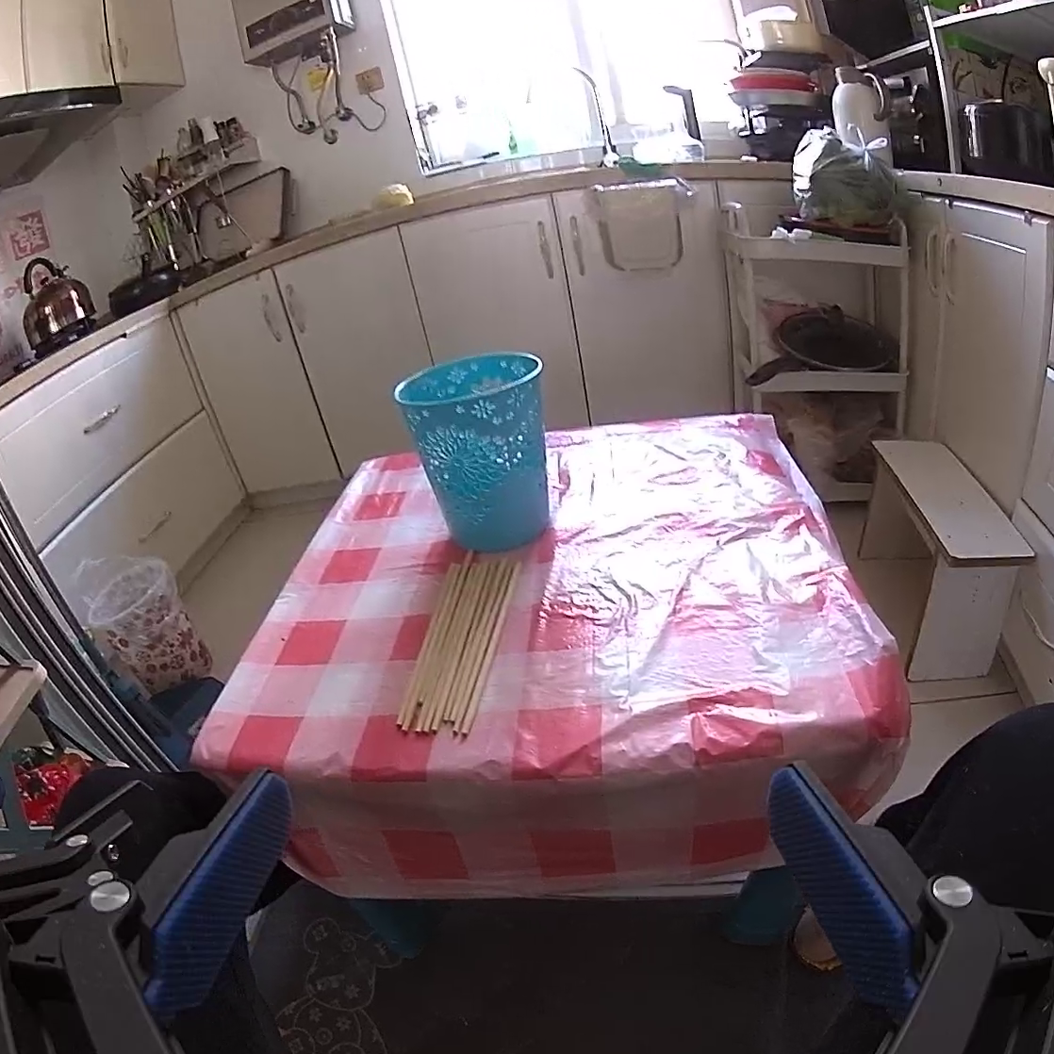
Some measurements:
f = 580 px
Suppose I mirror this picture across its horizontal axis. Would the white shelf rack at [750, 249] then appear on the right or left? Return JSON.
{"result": "right"}
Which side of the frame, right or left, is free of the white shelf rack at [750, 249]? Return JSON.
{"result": "left"}
